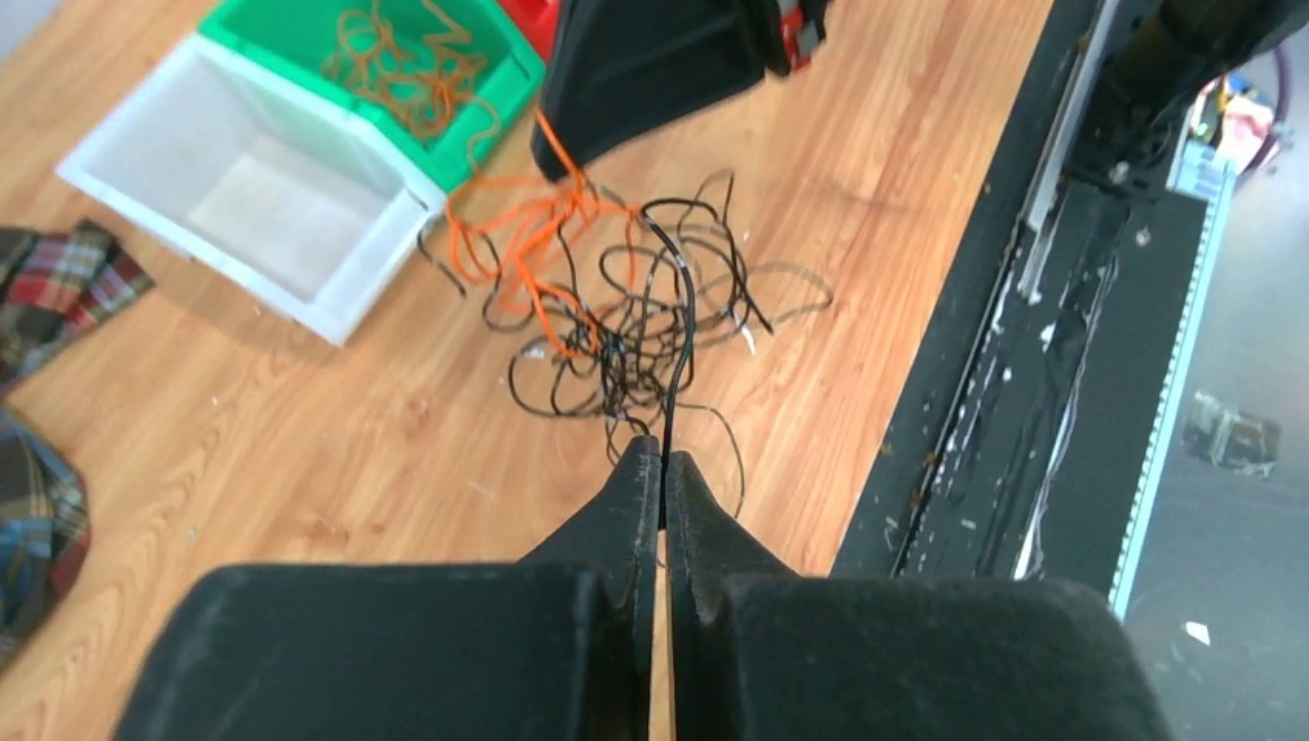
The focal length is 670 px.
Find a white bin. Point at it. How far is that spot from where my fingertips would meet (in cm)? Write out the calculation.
Where the fingertips would meet: pixel (663, 460), depth ≈ 14.9 cm
White bin: pixel (243, 169), depth ≈ 47.4 cm
Forward = object depth − fingertip depth = 47.4 − 14.9 = 32.5 cm
Right of the fingertips ≈ -30.4 cm
Down from the fingertips ≈ -16.8 cm
Total distance = √(forward² + right² + down²) = √(32.5² + (-30.4)² + (-16.8)²) = 47.6 cm
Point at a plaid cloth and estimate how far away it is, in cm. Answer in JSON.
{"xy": [70, 277], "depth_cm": 43.3}
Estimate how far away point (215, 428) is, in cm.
41.8
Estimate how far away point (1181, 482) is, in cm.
41.6
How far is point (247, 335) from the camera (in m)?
0.438
